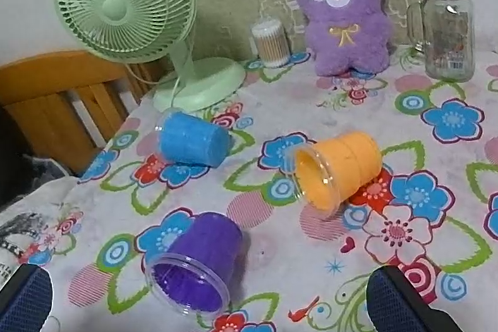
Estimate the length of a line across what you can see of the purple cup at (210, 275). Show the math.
Actual span ≈ 7.1 cm
Edge pixels: (180, 234), (229, 300)
Span in pixels = √((229 - 180)² + (300 - 234)²) = 82 px
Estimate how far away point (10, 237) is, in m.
0.66
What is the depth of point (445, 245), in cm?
29.7
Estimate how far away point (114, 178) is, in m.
0.56
